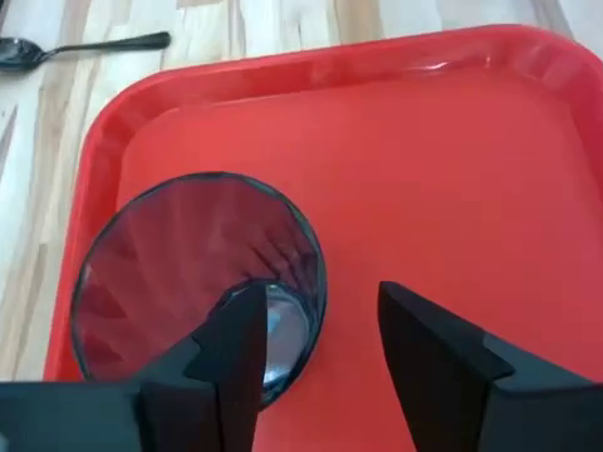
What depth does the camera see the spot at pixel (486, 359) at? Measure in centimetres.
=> It's about 6.5 centimetres away.
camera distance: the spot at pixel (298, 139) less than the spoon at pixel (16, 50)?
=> yes
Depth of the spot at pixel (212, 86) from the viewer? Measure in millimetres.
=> It's 306 millimetres away.
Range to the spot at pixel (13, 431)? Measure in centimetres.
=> 3.5 centimetres, roughly.
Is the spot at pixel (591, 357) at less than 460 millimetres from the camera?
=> yes
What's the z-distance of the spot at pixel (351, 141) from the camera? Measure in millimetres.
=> About 288 millimetres.
